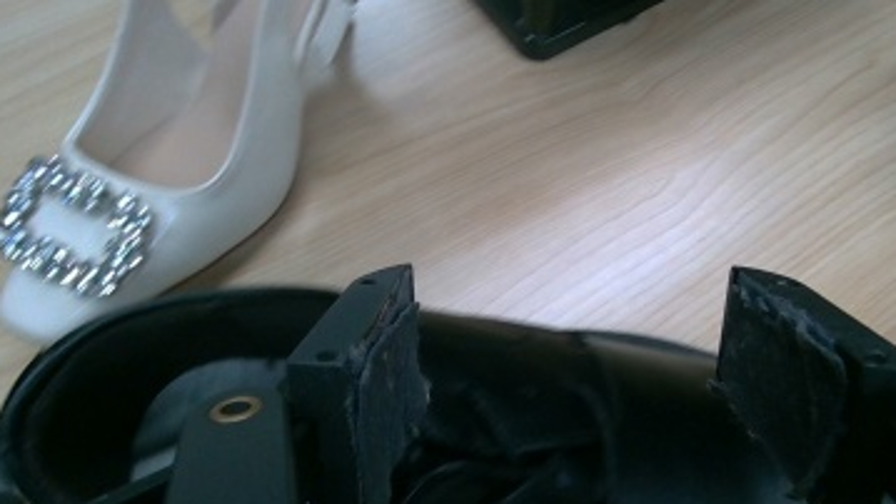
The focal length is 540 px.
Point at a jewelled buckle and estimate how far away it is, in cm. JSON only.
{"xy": [88, 275], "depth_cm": 20.0}
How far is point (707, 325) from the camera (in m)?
0.248
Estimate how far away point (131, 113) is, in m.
0.266
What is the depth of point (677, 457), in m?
0.178
